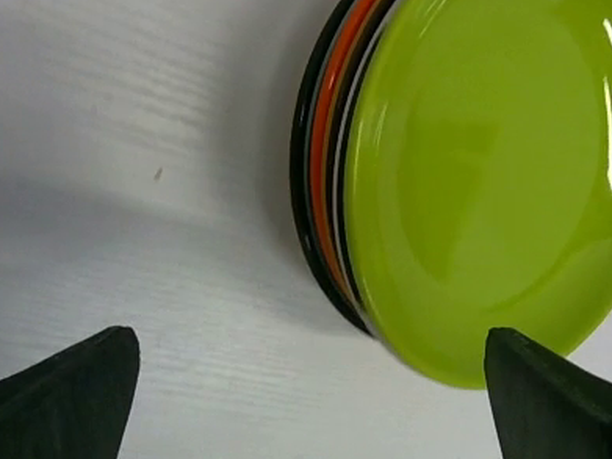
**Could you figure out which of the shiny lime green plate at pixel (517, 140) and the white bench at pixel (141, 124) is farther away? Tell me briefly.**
the shiny lime green plate

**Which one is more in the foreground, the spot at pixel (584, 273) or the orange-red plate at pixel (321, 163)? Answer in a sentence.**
It looks like the orange-red plate at pixel (321, 163) is nearer.

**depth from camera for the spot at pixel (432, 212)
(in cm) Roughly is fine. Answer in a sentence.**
The depth is 22 cm.

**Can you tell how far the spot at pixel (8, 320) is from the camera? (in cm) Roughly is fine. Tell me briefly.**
Around 18 cm.

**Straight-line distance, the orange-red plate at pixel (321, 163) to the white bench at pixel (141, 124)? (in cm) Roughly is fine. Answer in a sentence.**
My estimate is 6 cm.

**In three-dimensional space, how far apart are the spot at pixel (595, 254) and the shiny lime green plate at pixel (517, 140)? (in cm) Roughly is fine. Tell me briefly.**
About 6 cm apart.

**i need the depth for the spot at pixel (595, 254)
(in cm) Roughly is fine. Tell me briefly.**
Looks like 23 cm.

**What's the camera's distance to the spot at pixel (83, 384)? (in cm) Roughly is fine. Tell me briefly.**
Around 12 cm.

